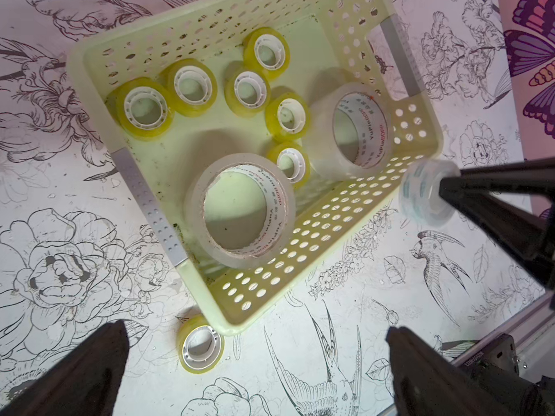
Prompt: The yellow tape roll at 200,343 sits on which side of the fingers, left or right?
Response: Left

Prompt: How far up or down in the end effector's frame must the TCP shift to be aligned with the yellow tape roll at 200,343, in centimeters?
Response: Down: 15.9 cm

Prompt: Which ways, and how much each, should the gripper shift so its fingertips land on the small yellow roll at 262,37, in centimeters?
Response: Right: 0.7 cm, up: 8.6 cm, forward: 26.3 cm

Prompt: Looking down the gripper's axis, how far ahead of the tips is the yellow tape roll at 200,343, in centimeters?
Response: About 10.9 cm

